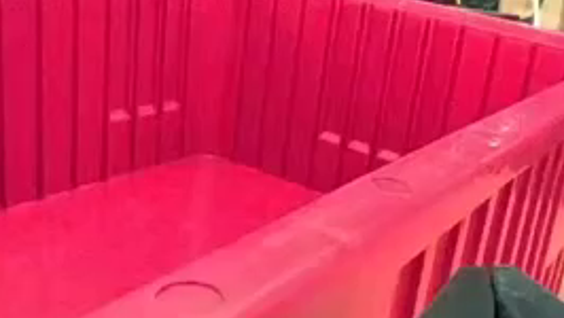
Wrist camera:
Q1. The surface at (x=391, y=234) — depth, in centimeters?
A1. Somewhere near 14.0 cm.

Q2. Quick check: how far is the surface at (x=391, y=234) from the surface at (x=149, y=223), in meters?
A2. Somewhere around 0.477 m.

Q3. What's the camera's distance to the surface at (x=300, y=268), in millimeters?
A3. Looks like 118 mm.

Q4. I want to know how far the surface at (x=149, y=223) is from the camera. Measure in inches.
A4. It's roughly 23.6 in from the lens.

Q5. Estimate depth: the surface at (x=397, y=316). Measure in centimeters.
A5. Somewhere near 17.6 cm.

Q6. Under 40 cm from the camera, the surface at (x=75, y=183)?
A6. No.

